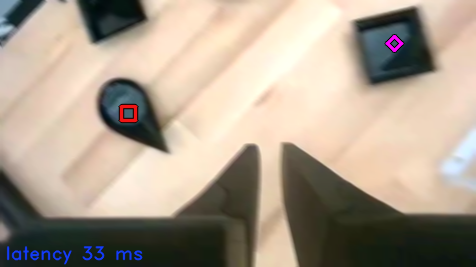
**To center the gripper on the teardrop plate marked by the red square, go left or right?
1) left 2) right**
1

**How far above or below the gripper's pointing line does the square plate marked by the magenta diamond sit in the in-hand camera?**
Up by 1.6 cm.

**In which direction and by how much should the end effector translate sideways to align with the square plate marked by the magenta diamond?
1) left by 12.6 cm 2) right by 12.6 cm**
2

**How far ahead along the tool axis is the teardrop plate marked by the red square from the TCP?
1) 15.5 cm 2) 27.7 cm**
1

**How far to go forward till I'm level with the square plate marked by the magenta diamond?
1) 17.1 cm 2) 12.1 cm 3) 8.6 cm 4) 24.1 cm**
1

